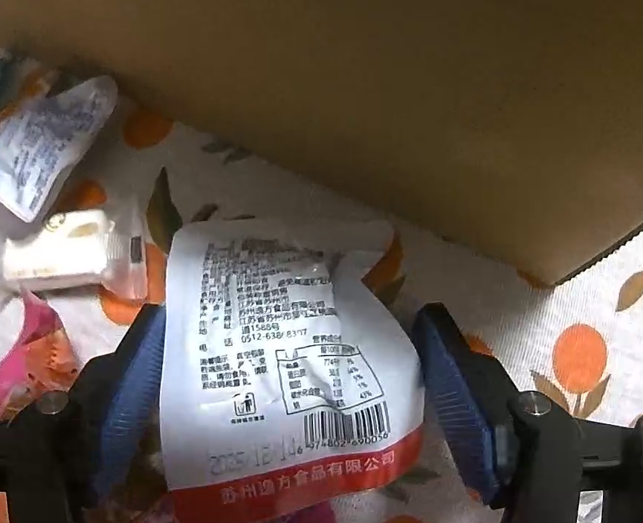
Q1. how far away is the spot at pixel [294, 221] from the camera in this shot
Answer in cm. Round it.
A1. Approx. 13 cm

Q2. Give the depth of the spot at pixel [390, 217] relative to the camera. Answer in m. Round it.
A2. Approx. 0.14 m

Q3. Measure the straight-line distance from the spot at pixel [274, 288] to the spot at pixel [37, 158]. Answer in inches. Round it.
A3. Approx. 4 in

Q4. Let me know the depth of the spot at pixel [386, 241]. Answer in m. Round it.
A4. Approx. 0.13 m

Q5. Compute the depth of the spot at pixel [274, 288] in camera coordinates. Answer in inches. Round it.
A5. Approx. 4 in

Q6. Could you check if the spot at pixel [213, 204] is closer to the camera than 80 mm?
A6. No

